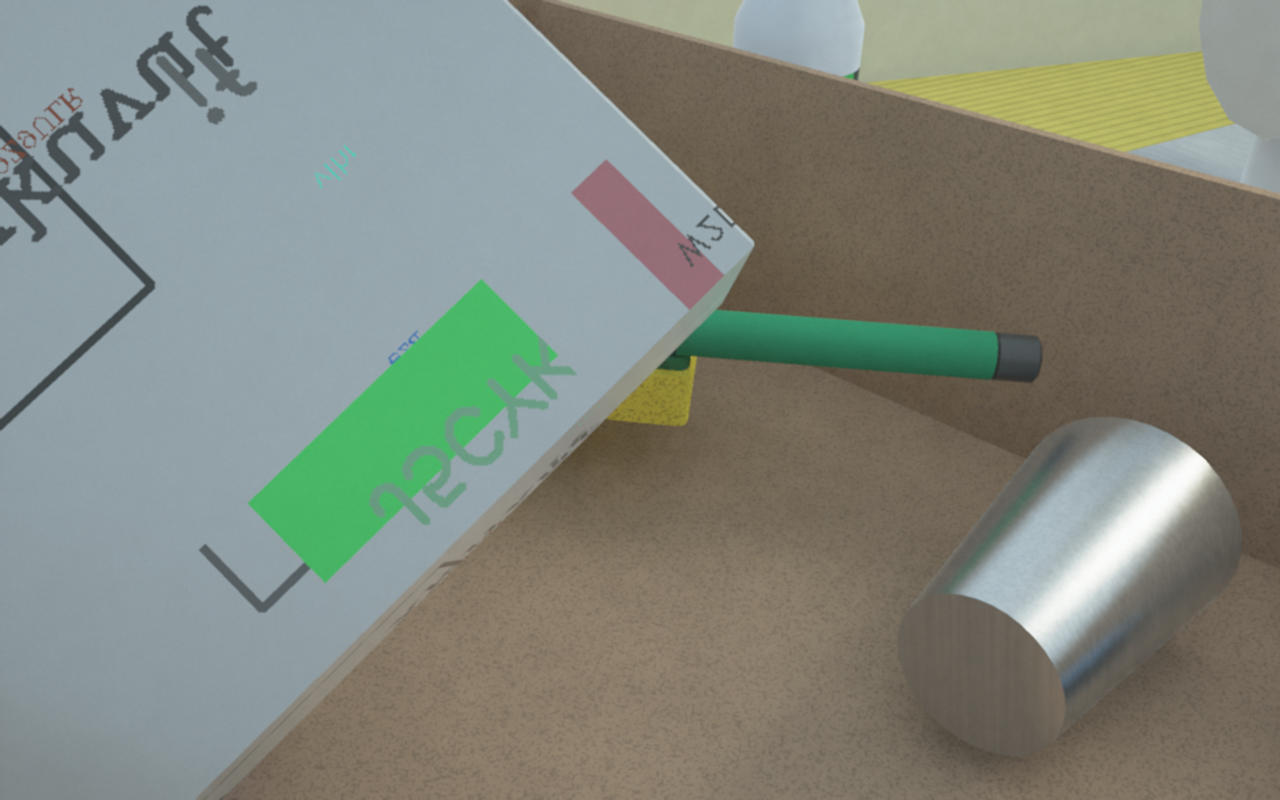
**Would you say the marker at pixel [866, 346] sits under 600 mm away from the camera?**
Yes

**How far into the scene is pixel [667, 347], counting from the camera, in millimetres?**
262

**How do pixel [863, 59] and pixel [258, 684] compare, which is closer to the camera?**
pixel [258, 684]

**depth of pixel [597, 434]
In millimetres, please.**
446

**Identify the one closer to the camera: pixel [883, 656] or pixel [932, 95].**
pixel [883, 656]

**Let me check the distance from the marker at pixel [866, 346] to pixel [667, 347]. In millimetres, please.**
125

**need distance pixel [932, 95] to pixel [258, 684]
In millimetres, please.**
3711

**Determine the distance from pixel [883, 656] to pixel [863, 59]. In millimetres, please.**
3603

